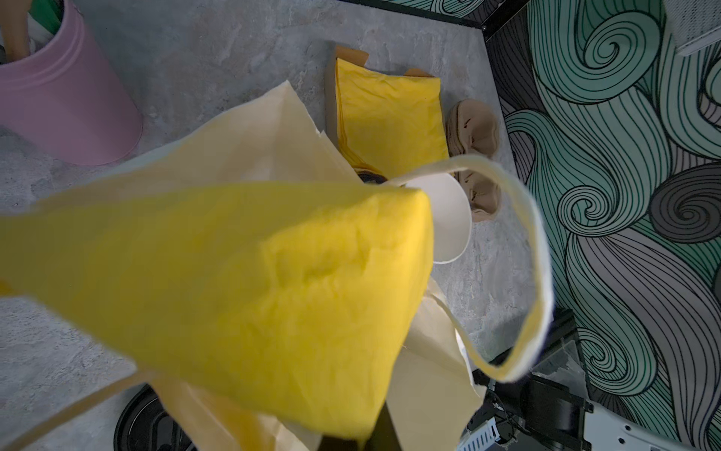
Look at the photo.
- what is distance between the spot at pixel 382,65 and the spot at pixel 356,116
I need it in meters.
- I get 0.170 m.
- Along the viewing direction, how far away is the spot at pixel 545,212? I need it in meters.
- Looks like 0.652 m.
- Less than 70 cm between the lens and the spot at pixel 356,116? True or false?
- true
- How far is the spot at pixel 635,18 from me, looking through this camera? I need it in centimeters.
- Looks like 46.6 cm.
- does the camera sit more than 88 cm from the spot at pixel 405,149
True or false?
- false
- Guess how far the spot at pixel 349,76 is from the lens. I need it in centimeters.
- Estimated at 41.4 cm.
